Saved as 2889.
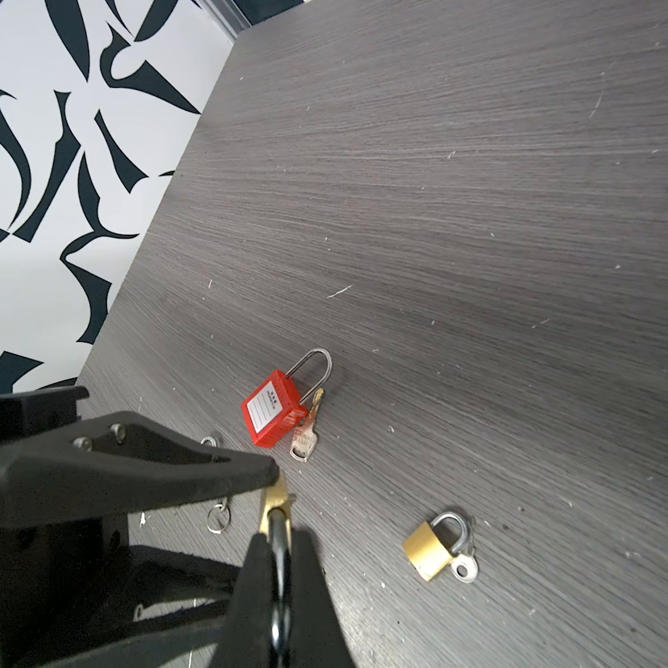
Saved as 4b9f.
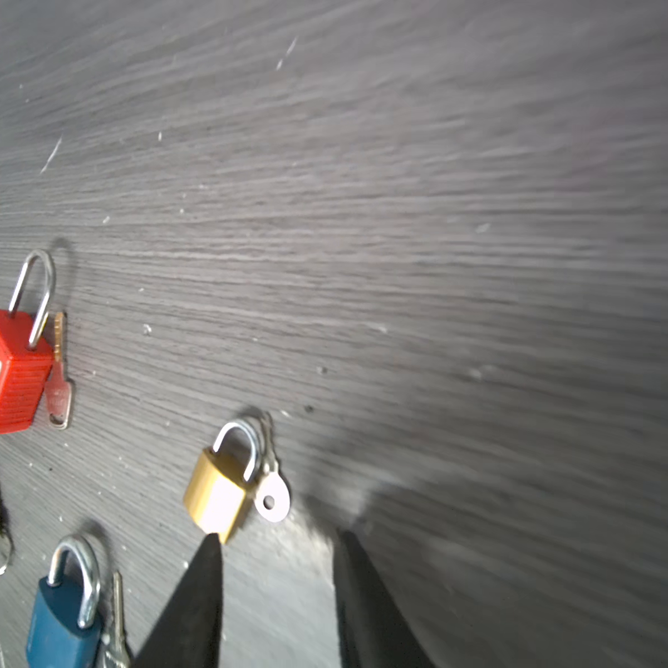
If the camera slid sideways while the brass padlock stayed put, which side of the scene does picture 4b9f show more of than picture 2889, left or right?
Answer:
Right.
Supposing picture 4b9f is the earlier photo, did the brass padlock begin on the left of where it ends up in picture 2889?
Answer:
Yes.
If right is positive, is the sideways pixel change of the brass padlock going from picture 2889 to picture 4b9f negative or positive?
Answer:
Negative.
